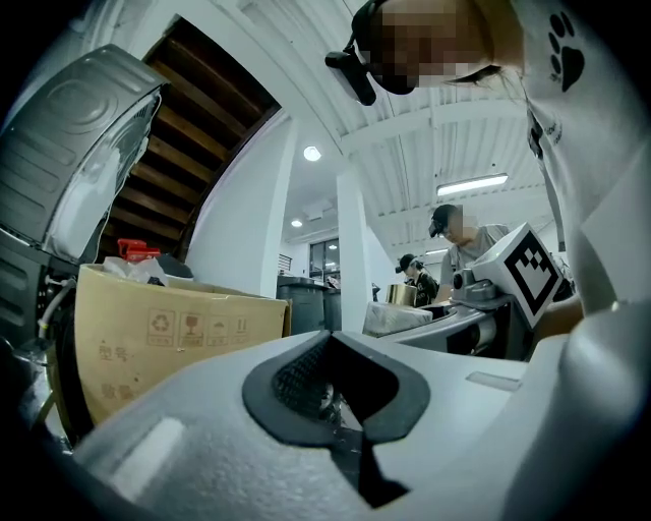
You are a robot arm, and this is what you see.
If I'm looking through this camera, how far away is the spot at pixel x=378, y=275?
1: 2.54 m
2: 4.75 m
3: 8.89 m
2
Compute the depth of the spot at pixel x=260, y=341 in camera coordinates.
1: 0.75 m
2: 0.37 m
2
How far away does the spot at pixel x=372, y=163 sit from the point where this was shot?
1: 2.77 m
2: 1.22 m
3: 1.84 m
3
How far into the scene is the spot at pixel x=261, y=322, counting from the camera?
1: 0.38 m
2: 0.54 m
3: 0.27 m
1
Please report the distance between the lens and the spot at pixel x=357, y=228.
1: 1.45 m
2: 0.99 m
1
